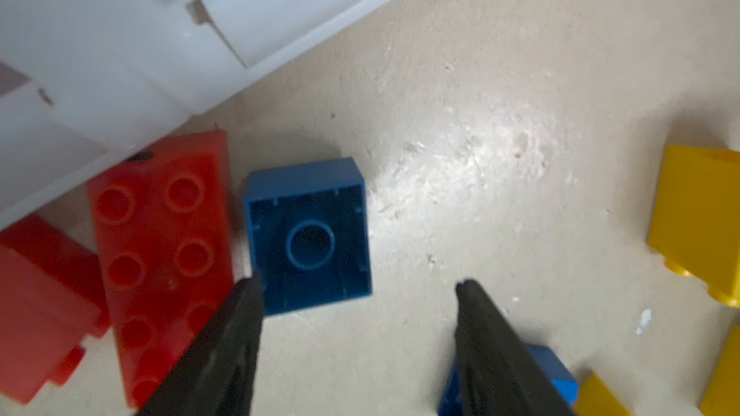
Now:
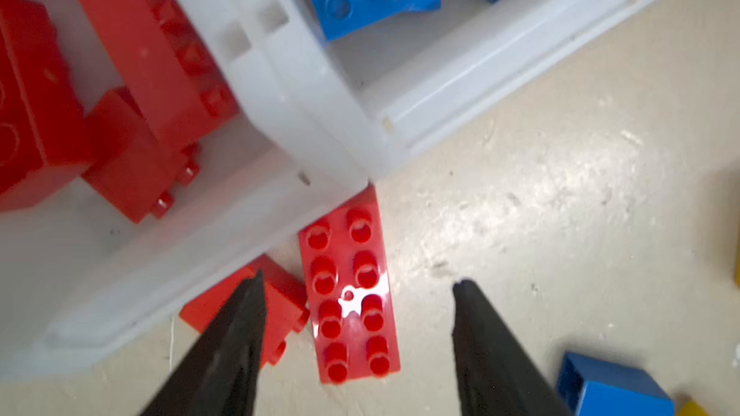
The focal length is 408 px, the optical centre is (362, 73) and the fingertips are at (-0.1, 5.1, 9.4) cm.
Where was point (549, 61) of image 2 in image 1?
out of view
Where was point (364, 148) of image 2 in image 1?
[152, 49]
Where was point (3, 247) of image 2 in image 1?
out of view
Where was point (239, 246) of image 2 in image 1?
out of view
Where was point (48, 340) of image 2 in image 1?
out of view
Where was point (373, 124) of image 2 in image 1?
[169, 8]
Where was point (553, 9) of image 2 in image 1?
out of view
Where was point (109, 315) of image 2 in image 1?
out of view
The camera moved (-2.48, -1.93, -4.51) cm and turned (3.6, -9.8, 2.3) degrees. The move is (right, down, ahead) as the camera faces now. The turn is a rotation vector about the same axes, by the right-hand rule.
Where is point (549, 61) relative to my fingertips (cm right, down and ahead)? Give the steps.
Match in image 1: out of view, so can't triangulate
Estimated depth: about 13.7 cm
Right of the camera = (x - centre x) * depth / focal length = (549 - 362) * 13.7 / 408 = 6.3 cm
Down from the camera = (y - centre y) * depth / focal length = (61 - 73) * 13.7 / 408 = -0.4 cm
From the fingertips = (right, down, depth) - fingertips = (6.3, -0.4, 13.7) - (-0.1, 5.1, 9.4) = (6.4, -5.5, 4.3) cm
Between the fingers? no
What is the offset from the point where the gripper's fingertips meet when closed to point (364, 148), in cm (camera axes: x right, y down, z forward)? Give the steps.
Match in image 1: (152, 49)
Lens distortion: small
Corrected for the turn = (152, 49) rotated by (-3.6, 9.8, -2.3) degrees = (234, 82)
Shift in x = 234 - 364 = -130 px
Pixels from centre = 234 - 362 = -128 px
Depth = (focal length * move right - pixels from centre * move ahead) / shift = (408 * (-2.48) - (-128) * (-4.51)) / (-130) = (-1011.84 - 577.28) / (-130) = -1589.12 / (-130) = 12.2 cm
Right of the camera = (x - centre x) * depth / focal length = (364 - 362) * 12.2 / 408 = 0.1 cm
Down from the camera = (y - centre y) * depth / focal length = (148 - 73) * 12.2 / 408 = 2.2 cm
From the fingertips = (right, down, depth) - fingertips = (0.1, 2.2, 12.2) - (-0.1, 5.1, 9.4) = (0.2, -2.9, 2.8) cm
Between the fingers? no
